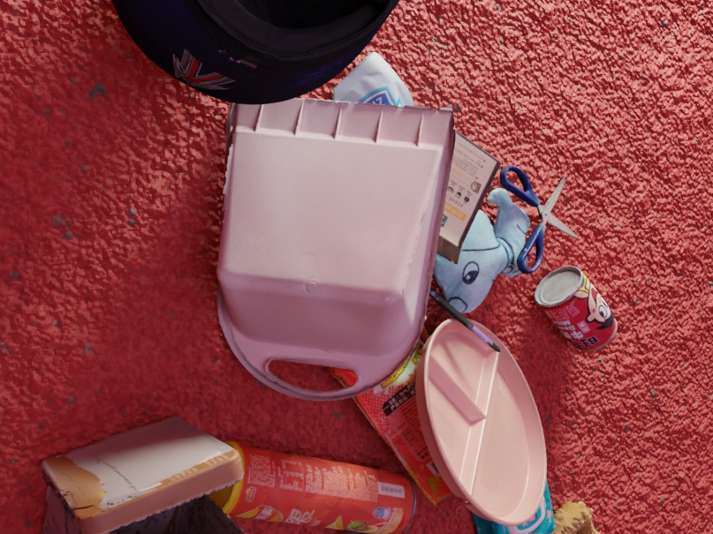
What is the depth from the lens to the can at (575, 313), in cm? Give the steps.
Opposite edges: (548, 273), (605, 344)
True size parallel to the image plane ≈ 11.3 cm
Size in pixels = √((605 − 548)² + (344 − 273)²) = 91 px
Focal length ≈ 810 px
Distance from the camera = focal length × true size ÷ size in pixels = 810 × 11.3 ÷ 91 = 100.6 cm
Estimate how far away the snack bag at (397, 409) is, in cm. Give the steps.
Opposite edges: (423, 335), (447, 497)
True size parallel to the image plane ≈ 18.1 cm
Size in pixels = √((447 − 423)² + (497 − 335)²) = 164 px
Distance from the camera = focal length × true size ÷ size in pixels = 810 × 18.1 ÷ 164 = 89.4 cm
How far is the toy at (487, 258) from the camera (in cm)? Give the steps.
Opposite edges: (523, 210), (448, 300)
True size parallel to the image plane ≈ 13.6 cm
Size in pixels = √((523 − 448)² + (300 − 210)²) = 117 px
Distance from the camera = focal length × true size ÷ size in pixels = 810 × 13.6 ÷ 117 = 94.2 cm
